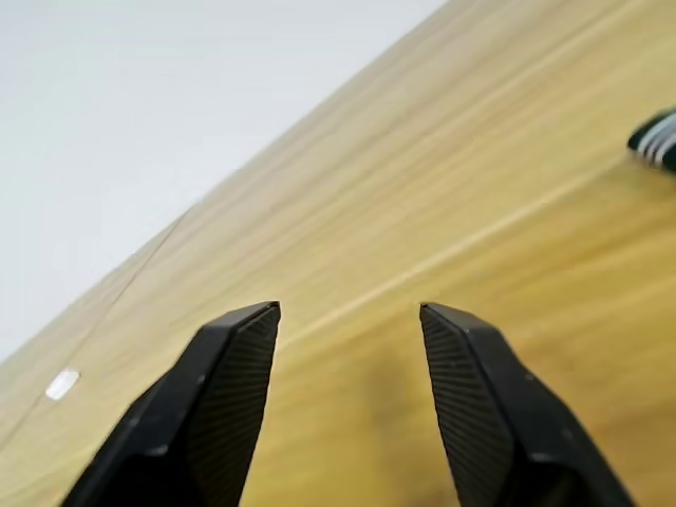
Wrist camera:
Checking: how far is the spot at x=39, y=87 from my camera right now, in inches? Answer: Its depth is about 17.2 inches.
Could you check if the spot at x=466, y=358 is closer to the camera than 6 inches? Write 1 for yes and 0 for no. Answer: 1
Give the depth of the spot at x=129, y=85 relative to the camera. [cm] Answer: Maybe 45.3 centimeters.
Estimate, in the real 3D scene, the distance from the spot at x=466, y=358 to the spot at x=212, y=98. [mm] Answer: Straight line: 544 millimeters.
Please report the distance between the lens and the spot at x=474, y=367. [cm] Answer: That's 6.3 centimeters.
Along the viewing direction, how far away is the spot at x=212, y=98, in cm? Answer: About 48.0 centimeters.
